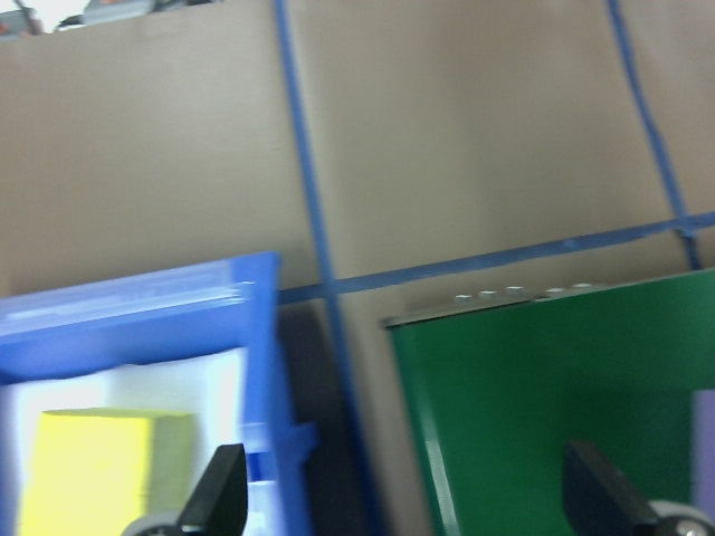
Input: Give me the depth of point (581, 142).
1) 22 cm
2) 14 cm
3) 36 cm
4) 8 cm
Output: 3
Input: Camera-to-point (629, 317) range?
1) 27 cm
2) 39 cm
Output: 1
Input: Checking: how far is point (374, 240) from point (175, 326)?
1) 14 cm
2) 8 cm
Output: 1
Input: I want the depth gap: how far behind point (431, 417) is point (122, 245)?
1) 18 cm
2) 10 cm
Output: 2
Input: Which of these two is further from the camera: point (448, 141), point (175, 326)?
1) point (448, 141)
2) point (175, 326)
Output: 1
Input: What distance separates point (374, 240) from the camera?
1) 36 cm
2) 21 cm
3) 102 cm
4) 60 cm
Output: 1
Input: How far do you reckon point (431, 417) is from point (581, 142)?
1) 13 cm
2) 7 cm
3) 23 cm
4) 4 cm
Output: 3
